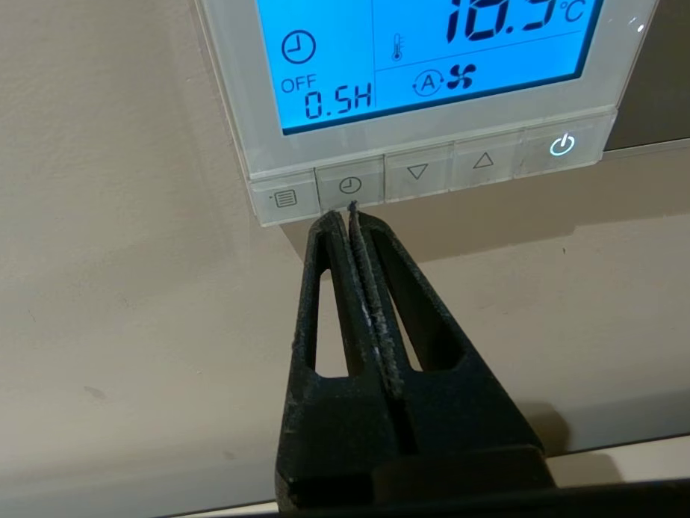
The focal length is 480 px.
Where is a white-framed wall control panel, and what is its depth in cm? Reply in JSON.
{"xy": [624, 25], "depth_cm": 9.1}
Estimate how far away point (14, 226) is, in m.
0.157
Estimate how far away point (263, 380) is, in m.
0.223
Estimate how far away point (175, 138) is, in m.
0.139
